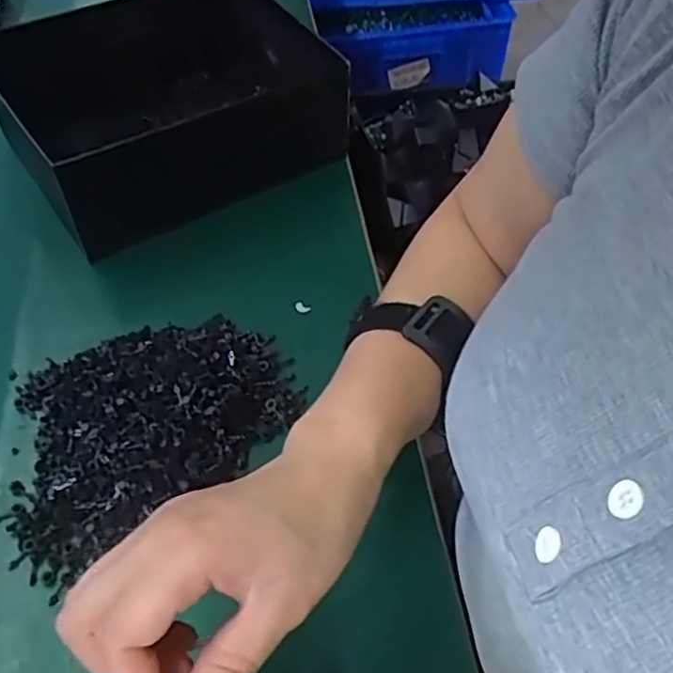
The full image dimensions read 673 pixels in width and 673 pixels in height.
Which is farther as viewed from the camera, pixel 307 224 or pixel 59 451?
pixel 307 224

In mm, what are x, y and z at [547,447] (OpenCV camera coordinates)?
(71, 38, 229)

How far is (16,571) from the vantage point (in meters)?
0.361

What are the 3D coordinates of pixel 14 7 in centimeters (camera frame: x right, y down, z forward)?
(-33.6, -34.4, 74.3)

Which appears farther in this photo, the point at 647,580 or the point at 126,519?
the point at 126,519

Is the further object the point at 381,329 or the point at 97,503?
the point at 97,503

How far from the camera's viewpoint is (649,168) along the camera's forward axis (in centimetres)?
20.9

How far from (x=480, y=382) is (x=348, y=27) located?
1032 millimetres

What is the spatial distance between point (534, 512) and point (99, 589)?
155 millimetres

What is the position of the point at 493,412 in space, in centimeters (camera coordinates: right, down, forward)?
(5.9, 2.8, 25.3)

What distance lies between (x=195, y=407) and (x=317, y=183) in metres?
0.256

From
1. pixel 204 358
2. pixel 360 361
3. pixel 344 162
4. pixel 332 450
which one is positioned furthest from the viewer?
pixel 344 162

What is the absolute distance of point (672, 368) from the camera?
197 millimetres

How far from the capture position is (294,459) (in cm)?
27.8

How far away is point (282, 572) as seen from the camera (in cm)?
25.3

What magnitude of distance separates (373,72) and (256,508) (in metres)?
1.065

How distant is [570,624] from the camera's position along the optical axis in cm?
20.9

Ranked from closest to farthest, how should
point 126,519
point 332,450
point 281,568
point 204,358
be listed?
point 281,568
point 332,450
point 126,519
point 204,358

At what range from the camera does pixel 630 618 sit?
0.637 feet

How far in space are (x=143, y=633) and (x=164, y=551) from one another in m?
0.027

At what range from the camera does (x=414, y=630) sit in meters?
0.333

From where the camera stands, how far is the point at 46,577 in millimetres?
359

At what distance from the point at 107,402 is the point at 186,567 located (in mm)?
197
